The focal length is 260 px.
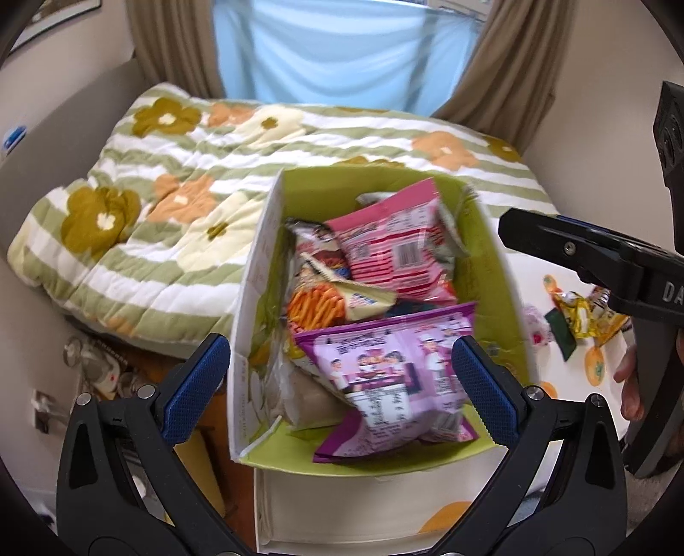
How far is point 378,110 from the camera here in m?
1.028

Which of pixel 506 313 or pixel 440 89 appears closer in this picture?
pixel 506 313

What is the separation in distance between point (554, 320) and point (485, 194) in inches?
23.61

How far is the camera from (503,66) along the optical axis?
0.847m

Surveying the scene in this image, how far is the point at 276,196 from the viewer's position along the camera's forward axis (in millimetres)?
289

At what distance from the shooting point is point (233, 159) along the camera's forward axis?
0.801 m

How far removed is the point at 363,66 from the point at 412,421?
148.0 cm

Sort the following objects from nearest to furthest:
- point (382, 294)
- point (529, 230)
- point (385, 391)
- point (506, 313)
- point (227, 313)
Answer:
point (529, 230)
point (385, 391)
point (382, 294)
point (506, 313)
point (227, 313)

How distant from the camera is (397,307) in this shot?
222 mm

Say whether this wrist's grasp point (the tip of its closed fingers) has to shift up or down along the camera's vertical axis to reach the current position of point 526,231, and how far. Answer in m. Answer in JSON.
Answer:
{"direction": "up", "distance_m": 0.049}

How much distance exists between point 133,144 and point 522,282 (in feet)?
3.888

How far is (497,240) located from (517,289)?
6.3cm

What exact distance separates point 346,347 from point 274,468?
0.333ft

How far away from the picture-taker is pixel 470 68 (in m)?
0.885

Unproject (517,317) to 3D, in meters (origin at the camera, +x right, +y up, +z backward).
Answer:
(0.171, -0.052, -0.211)

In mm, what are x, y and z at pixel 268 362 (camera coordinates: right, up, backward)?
(-73, -99, -246)

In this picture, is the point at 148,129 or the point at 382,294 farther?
the point at 148,129

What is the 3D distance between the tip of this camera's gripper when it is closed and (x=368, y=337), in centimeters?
6.1

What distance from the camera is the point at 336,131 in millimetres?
932

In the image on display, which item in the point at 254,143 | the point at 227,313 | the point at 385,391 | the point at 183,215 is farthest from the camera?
the point at 254,143

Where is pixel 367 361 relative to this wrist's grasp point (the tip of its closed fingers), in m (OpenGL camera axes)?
(0.017, -0.030, -0.037)

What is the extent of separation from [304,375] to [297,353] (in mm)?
53

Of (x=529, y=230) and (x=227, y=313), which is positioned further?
(x=227, y=313)

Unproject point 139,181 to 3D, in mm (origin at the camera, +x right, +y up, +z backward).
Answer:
(-623, 255, -608)

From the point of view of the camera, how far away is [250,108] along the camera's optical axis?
0.958m

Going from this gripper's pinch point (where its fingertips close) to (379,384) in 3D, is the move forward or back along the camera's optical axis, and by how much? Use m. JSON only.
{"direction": "forward", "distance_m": 0.021}

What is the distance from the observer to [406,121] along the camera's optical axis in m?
1.006
